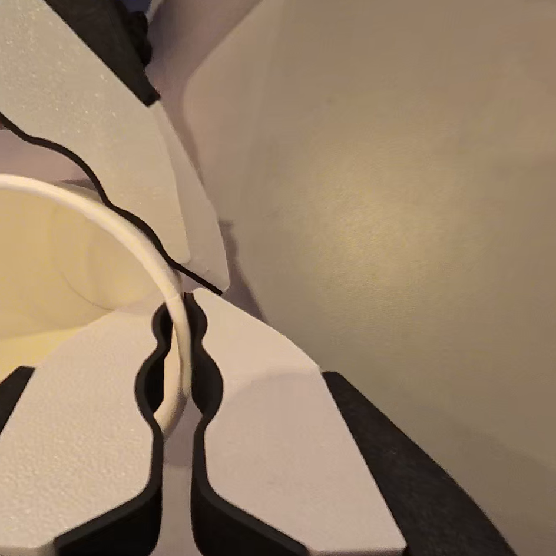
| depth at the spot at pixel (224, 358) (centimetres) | 9.8 |
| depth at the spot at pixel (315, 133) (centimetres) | 29.6 |
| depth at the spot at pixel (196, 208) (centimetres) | 13.0 |
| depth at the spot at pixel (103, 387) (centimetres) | 8.4 |
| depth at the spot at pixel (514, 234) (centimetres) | 27.5 |
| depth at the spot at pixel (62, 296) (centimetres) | 14.4 |
